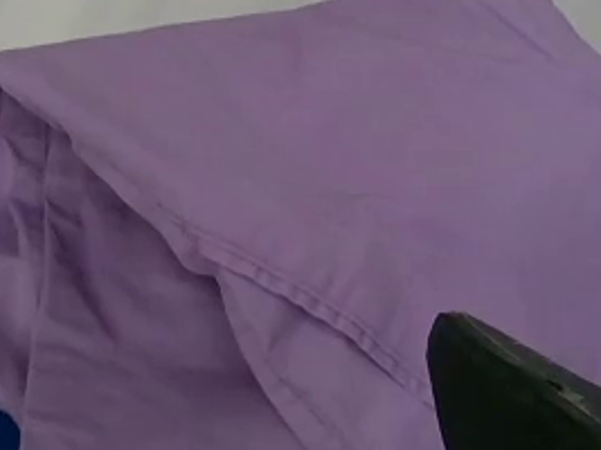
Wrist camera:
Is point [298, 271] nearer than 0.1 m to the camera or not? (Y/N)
N
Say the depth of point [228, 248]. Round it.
0.27 m
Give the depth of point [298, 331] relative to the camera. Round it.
0.28 m
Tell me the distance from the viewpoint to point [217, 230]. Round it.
0.28 m
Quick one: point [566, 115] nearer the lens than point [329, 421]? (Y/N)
N
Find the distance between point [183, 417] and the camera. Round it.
0.28 m
